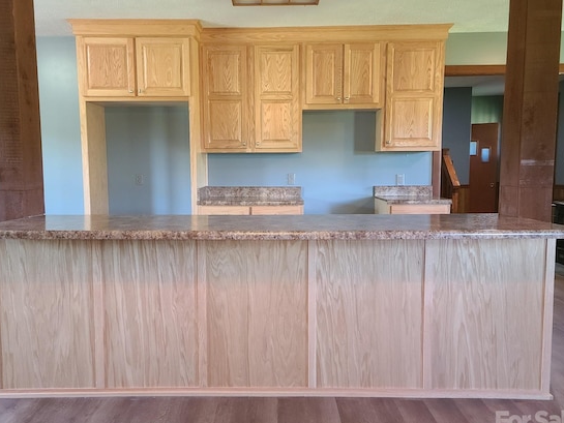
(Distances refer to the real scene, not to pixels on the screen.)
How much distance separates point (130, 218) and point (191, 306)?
0.60 metres

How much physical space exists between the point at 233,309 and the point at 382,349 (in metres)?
0.77

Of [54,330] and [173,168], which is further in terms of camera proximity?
[173,168]

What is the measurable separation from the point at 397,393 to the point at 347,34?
3.10 metres

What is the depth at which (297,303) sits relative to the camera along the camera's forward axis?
2071 millimetres

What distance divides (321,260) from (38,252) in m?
1.38

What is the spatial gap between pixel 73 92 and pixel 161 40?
1120mm

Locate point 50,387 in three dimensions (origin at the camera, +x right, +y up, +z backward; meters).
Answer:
(-1.17, -0.89, -2.08)

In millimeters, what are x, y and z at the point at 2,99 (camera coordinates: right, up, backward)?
(-1474, 589, -2199)

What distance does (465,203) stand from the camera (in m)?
7.46

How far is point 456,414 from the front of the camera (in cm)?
196

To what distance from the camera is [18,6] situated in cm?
221

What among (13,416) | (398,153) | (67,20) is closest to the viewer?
(13,416)

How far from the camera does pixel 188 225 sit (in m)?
1.96

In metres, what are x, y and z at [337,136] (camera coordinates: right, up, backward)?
(0.57, 0.77, -4.32)

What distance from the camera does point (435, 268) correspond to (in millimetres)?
2050

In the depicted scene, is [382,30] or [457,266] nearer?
[457,266]

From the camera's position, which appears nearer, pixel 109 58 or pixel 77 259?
pixel 77 259

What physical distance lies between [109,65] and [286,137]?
167 centimetres

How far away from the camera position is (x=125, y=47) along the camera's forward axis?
365 centimetres

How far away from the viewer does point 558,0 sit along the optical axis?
2165 millimetres

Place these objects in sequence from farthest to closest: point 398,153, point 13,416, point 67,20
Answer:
1. point 398,153
2. point 67,20
3. point 13,416

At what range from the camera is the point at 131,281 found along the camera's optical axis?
2054mm
